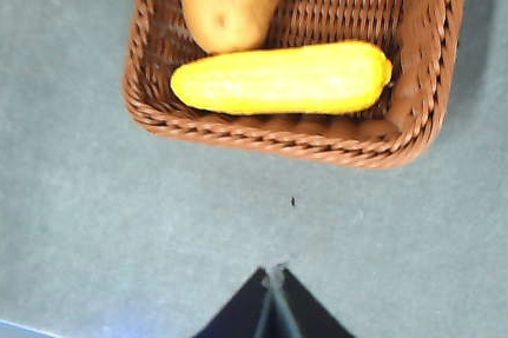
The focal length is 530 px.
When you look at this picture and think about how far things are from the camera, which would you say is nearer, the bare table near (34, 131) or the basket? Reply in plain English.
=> Between the bare table and the basket, the one more in the foreground is the basket.
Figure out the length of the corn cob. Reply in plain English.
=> The object referred to as the corn cob is roughly 0.132 meters long.
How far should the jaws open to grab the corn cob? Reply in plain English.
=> The span of the corn cob from edge to edge is 0.038 meters.
